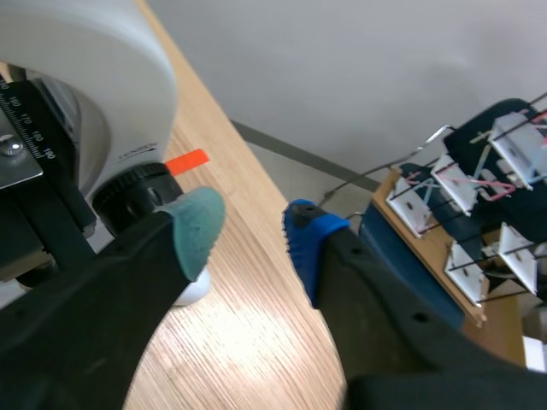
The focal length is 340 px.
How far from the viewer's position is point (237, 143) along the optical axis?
459mm

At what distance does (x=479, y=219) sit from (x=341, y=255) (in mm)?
1300

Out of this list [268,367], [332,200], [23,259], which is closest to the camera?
[23,259]

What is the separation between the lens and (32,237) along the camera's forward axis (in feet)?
0.454

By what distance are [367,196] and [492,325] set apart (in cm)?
76.4

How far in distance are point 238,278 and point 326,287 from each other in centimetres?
29.6

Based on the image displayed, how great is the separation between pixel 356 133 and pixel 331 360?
109.7cm

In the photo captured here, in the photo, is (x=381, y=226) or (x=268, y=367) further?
(x=381, y=226)

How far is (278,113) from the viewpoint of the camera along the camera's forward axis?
1.267 meters

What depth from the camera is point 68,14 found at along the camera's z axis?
107mm

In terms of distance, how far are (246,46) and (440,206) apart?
818mm

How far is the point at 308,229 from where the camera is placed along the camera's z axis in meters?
0.102

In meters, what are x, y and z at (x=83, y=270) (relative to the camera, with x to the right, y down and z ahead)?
(-0.041, 0.014, 0.070)

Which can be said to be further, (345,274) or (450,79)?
(450,79)

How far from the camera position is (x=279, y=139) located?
1395mm

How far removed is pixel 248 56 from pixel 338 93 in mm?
343

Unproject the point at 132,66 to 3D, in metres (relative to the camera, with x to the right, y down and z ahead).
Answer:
(-0.062, -0.058, 0.140)

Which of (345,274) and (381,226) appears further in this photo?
(381,226)

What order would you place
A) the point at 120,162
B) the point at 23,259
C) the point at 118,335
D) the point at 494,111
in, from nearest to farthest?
the point at 118,335, the point at 23,259, the point at 120,162, the point at 494,111

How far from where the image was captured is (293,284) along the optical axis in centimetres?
41.4

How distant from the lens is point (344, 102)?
121.8cm

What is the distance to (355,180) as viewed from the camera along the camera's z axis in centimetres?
159.6

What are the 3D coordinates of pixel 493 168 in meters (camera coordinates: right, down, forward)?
(0.653, -0.105, 1.007)
